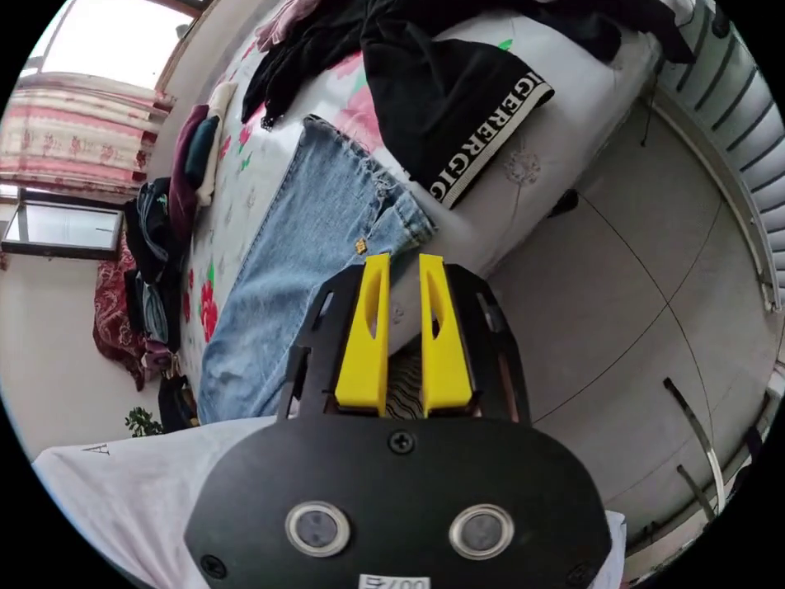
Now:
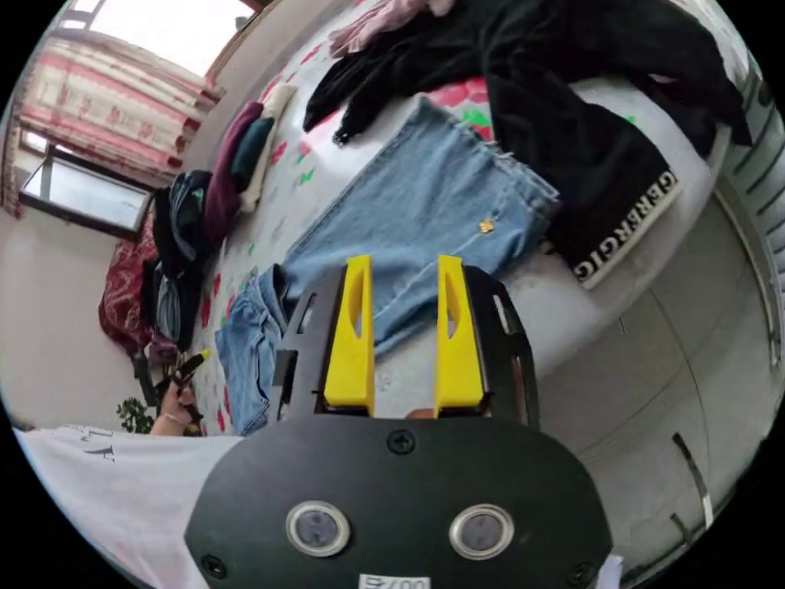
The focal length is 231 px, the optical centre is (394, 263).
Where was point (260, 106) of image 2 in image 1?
[206, 108]
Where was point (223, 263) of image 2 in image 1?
[193, 258]
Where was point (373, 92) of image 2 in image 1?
[286, 79]
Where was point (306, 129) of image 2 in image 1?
[243, 121]
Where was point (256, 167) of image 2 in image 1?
[207, 163]
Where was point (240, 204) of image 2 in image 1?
[197, 200]
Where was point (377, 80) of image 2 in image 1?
[288, 67]
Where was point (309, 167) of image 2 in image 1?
[247, 154]
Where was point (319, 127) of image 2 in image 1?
[254, 116]
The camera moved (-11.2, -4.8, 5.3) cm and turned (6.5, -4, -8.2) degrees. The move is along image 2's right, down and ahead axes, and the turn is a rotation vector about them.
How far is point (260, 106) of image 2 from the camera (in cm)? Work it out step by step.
Same point in image 1: (206, 108)
Lens distortion: too large to triangulate
Depth ≈ 72.5 cm
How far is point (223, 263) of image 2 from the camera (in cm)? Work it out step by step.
Same point in image 1: (193, 258)
Lens distortion: too large to triangulate
Depth ≈ 75.9 cm
